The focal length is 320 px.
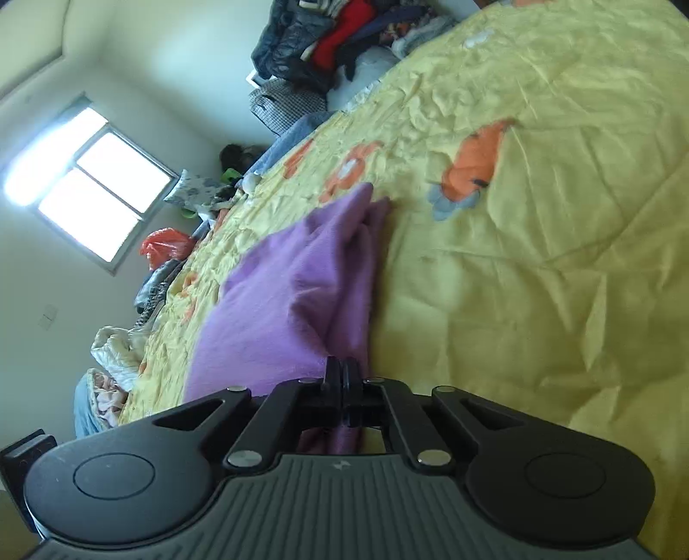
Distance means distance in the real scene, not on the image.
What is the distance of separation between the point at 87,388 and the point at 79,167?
217.4cm

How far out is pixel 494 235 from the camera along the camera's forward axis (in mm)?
149

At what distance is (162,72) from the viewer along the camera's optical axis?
2.175 metres

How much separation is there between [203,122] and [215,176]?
61.8 centimetres

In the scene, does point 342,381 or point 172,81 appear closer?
point 342,381

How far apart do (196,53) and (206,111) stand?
632mm

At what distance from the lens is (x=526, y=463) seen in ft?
0.164

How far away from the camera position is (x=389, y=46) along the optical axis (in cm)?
147.1

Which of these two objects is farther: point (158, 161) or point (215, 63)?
point (158, 161)

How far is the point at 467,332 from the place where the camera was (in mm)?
133

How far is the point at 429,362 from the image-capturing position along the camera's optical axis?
0.461 ft

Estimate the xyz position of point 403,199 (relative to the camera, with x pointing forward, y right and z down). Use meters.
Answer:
(0.236, 0.046, -0.070)

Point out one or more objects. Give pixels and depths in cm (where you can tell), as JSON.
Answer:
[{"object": "window", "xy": [95, 189]}, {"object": "purple garment", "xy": [280, 297]}, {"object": "bedspread", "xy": [538, 216], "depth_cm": 13.1}]

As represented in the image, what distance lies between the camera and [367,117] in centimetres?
45.1

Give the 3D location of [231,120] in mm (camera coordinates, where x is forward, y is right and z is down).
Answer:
(2597, -1050, -1597)

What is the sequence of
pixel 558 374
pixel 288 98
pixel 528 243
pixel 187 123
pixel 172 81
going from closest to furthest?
1. pixel 558 374
2. pixel 528 243
3. pixel 288 98
4. pixel 172 81
5. pixel 187 123

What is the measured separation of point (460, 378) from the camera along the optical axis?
0.405 ft

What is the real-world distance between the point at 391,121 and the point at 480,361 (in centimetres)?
33.4
